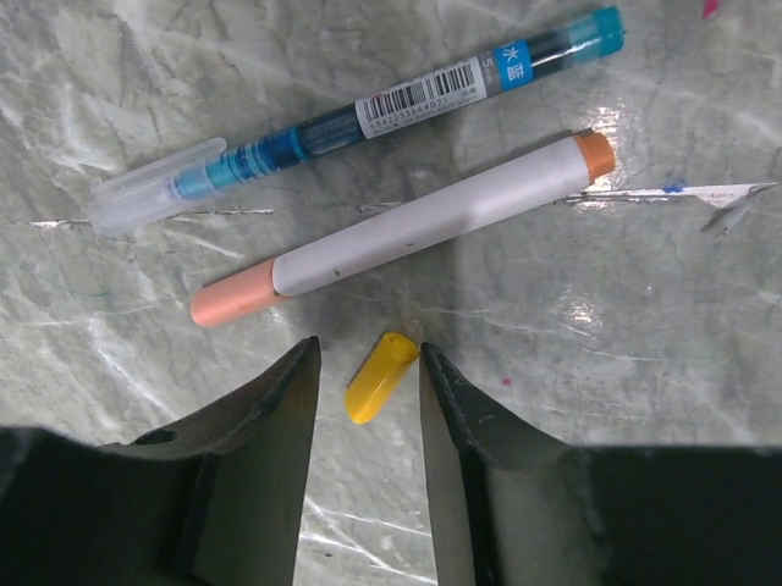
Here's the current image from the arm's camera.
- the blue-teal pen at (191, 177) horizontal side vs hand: left
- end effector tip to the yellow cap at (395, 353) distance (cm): 0.8
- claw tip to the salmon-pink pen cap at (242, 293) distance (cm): 4.2
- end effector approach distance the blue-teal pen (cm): 2.1
